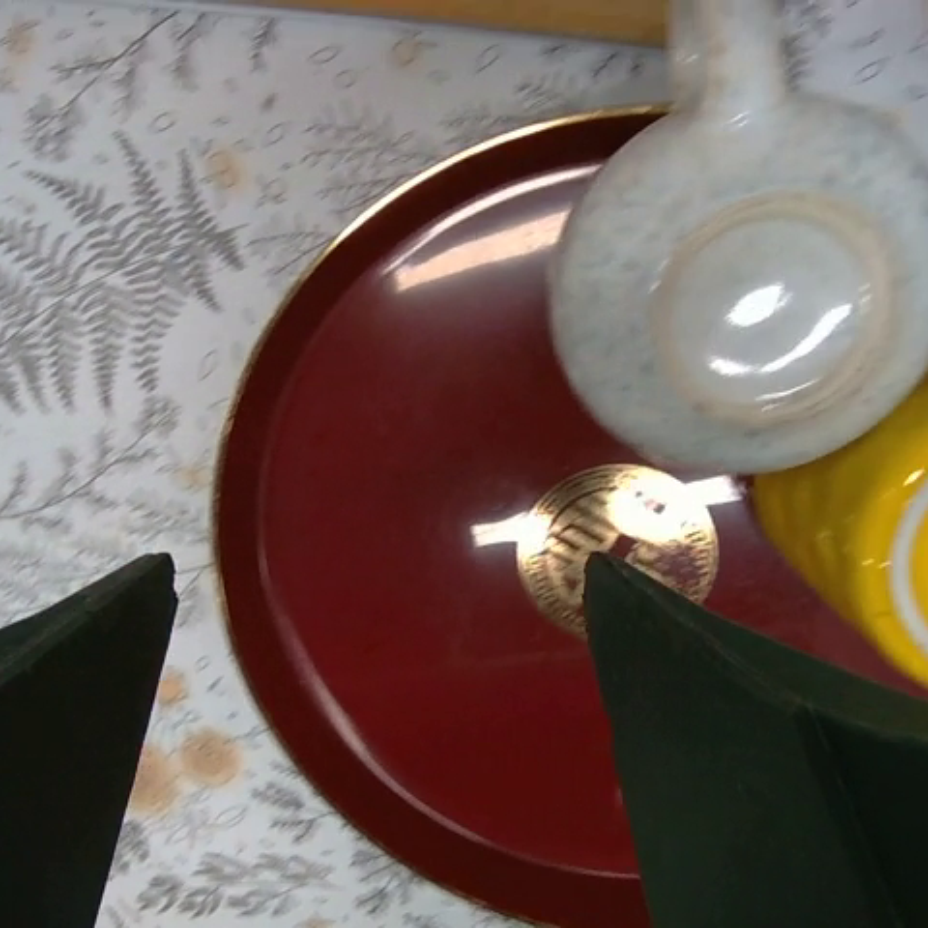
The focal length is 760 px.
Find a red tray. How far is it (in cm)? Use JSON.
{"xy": [418, 482], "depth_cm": 29.2}
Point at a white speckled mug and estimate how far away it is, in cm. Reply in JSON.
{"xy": [754, 281], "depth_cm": 16.3}
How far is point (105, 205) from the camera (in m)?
0.297
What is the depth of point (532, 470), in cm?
28.2
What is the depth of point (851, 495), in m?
0.190
